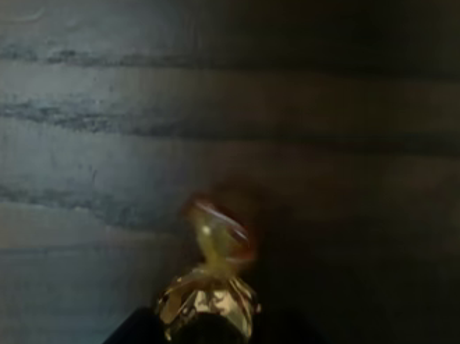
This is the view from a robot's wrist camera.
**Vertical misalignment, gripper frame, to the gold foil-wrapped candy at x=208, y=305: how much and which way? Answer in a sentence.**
For the arm to point straight at the gold foil-wrapped candy at x=208, y=305, its up/down shift in the gripper's own frame is 1.2 centimeters up.

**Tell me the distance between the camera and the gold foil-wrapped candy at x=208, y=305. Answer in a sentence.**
Seen from the camera, the gold foil-wrapped candy at x=208, y=305 lies at a depth of 8.4 centimeters.

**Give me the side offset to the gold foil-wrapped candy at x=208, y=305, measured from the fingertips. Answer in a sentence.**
Measured left/right from the fingertips, the gold foil-wrapped candy at x=208, y=305 sits 0.3 centimeters left.

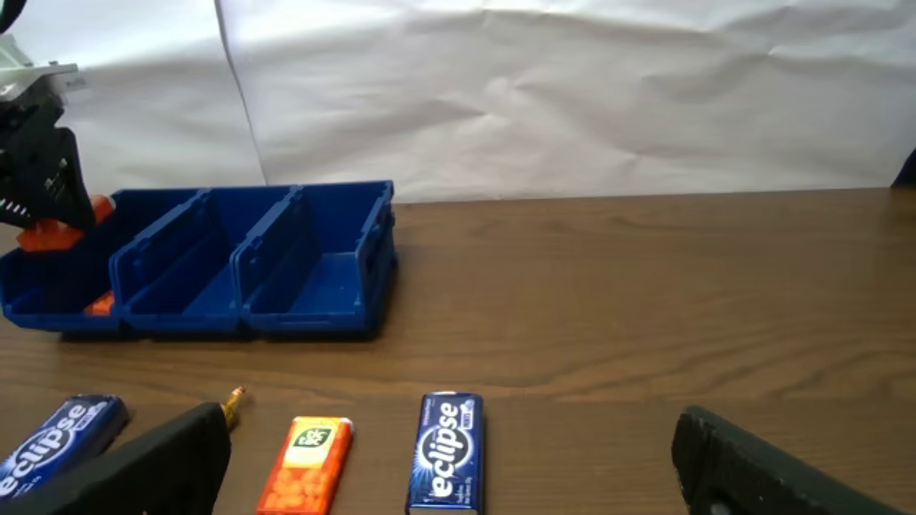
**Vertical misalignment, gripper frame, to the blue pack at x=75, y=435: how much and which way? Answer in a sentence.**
For the arm to point straight at the blue pack at x=75, y=435, its up/down shift in the gripper's own frame is 15.5 centimeters down.

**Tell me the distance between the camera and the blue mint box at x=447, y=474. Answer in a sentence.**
Seen from the camera, the blue mint box at x=447, y=474 lies at a depth of 24.8 centimeters.

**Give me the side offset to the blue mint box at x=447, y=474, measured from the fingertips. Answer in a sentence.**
Measured left/right from the fingertips, the blue mint box at x=447, y=474 sits 0.6 centimeters left.

